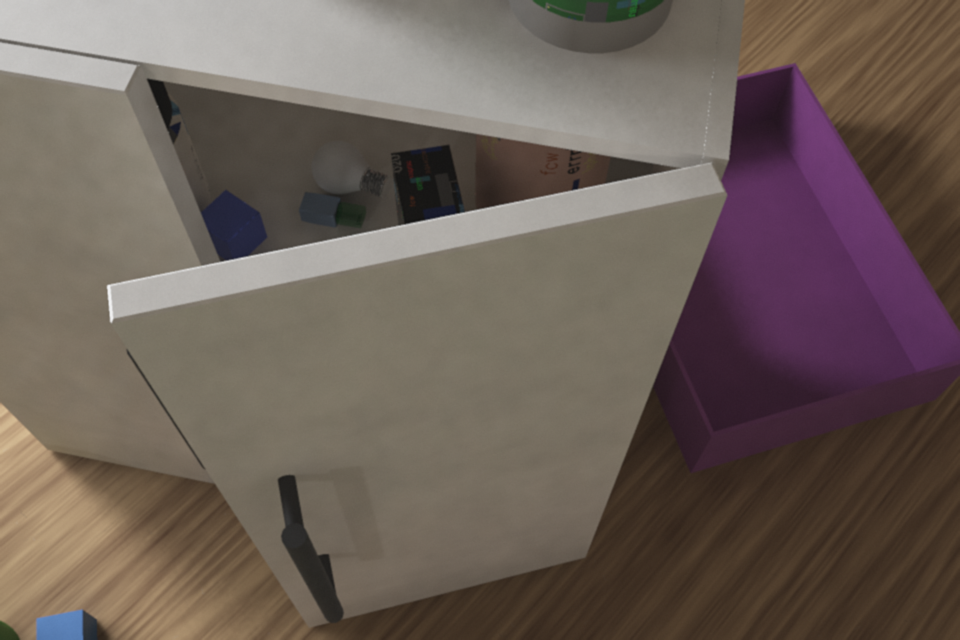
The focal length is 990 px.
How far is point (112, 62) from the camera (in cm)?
35.3
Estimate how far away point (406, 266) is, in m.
0.318
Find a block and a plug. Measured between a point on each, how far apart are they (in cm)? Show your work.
Block: pixel (233, 226), depth: about 55.0 cm
Plug: pixel (330, 211), depth: about 57.3 cm
Gap in the image plane: about 5.1 cm
Depth gap = 57.3 - 55.0 = 2.3 cm
Total distance = sqrt(gap in the image plane^2 + depth gap^2) = sqrt(5.1^2 + 2.3^2) = 5.6 cm
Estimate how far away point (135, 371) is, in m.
0.574
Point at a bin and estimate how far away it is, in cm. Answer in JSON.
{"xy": [798, 294], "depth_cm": 82.5}
